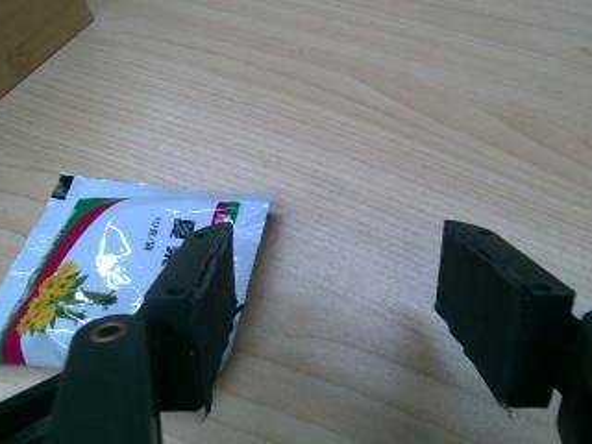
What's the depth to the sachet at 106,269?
4.7 in
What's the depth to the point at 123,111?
6.8 in
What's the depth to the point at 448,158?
5.8 in
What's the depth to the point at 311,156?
6.0 in
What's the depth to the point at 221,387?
4.4 in
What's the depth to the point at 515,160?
5.7 in
